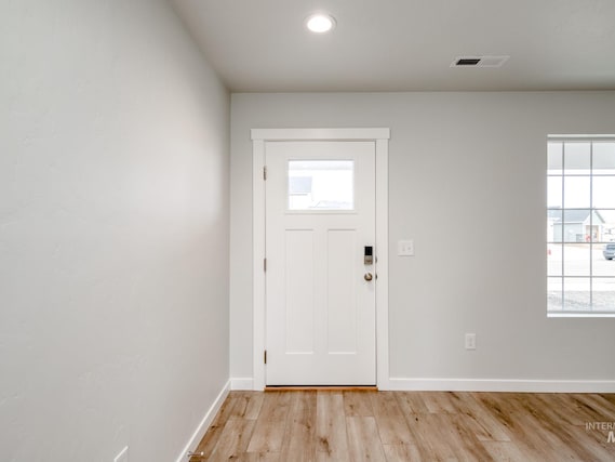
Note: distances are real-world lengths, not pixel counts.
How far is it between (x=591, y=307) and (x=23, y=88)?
12.0 feet

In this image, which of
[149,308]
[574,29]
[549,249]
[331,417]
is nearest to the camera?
[149,308]

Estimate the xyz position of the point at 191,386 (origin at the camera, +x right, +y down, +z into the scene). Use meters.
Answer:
(-0.66, 0.89, 1.94)

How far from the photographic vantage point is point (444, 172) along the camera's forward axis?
8.76ft

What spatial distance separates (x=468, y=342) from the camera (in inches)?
104

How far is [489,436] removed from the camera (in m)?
2.04

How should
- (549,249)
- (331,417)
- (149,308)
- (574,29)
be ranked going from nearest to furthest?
(149,308) → (574,29) → (331,417) → (549,249)

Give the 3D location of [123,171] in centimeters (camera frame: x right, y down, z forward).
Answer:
(-68, -22, 128)

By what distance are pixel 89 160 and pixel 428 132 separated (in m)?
2.37

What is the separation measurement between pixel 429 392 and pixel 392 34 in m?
2.54

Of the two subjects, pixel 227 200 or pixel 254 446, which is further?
pixel 227 200

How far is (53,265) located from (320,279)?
1.96m

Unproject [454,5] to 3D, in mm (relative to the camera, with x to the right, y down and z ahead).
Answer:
(729, -1113, 1640)

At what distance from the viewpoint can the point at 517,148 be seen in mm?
2633

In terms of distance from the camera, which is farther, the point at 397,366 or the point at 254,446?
the point at 397,366

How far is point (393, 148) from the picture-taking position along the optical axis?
8.83 feet

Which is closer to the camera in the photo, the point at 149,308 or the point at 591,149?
the point at 149,308

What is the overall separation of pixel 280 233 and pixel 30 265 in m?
1.93

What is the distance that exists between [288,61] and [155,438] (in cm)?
222

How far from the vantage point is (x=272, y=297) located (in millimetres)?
2739

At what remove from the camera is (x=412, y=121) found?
8.81ft

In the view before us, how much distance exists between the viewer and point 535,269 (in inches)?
103

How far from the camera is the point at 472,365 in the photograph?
264cm
